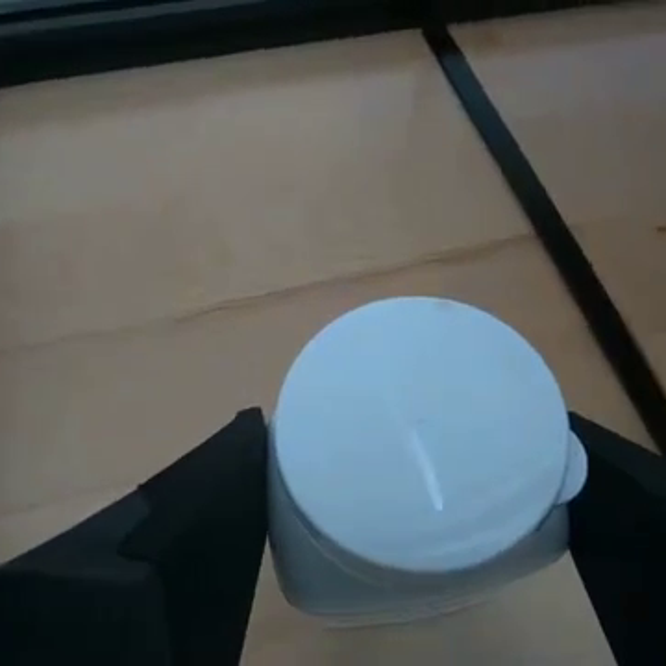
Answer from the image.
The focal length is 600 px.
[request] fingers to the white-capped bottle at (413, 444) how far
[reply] 3.2 cm
